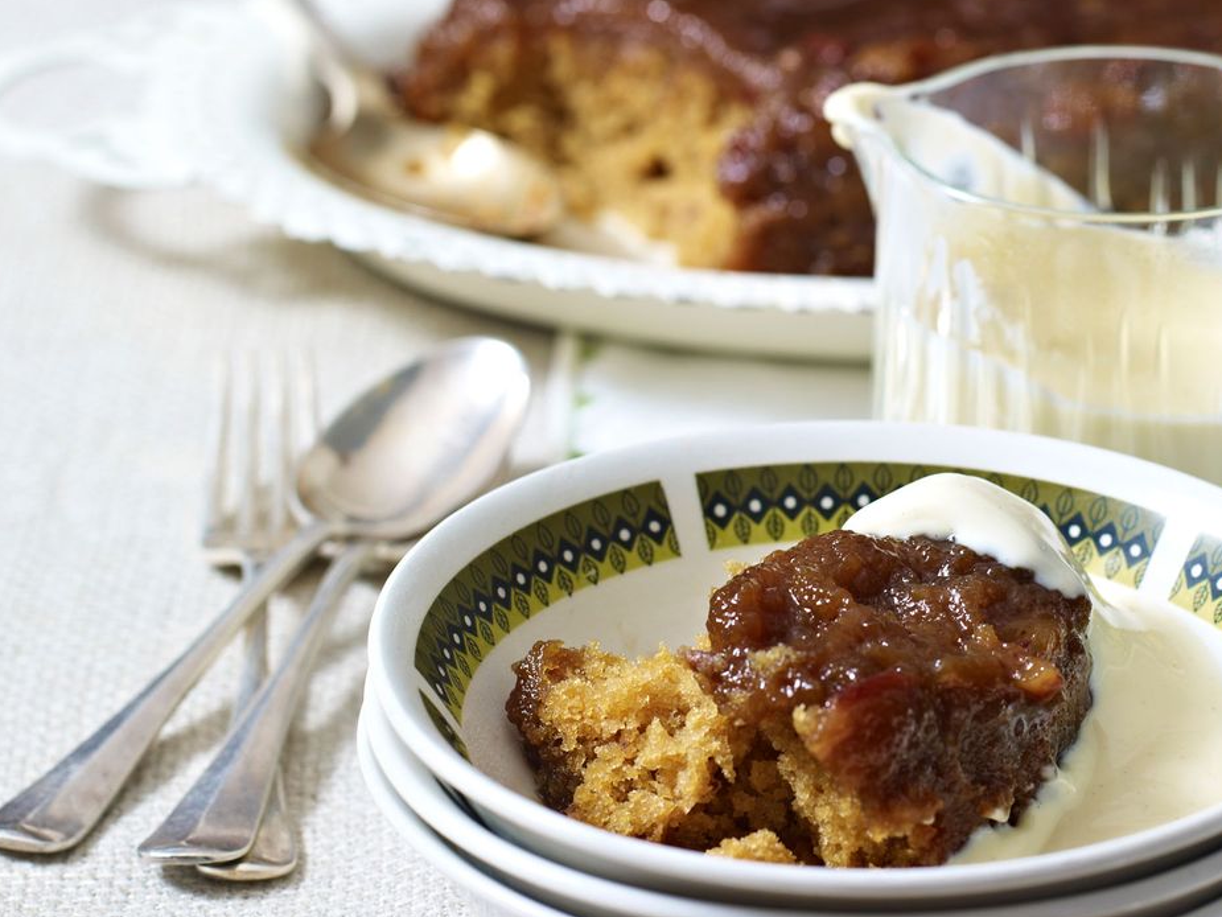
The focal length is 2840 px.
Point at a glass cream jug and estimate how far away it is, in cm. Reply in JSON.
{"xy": [1156, 270], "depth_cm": 47.5}
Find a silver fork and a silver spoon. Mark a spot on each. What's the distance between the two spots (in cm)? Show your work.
Silver fork: at (252, 539), depth ≈ 52.4 cm
Silver spoon: at (338, 501), depth ≈ 52.4 cm
Offset in the image plane ≈ 1.8 cm
Depth offset = 52.4 - 52.4 = 0.0 cm
Distance = √(offset in the image plane² + depth offset²) = √(1.8² + 0.0²) = 1.8 cm
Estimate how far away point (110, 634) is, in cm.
50.4
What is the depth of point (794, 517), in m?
0.455
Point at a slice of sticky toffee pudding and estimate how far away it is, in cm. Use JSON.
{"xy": [832, 694], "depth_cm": 38.3}
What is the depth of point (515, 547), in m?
0.431
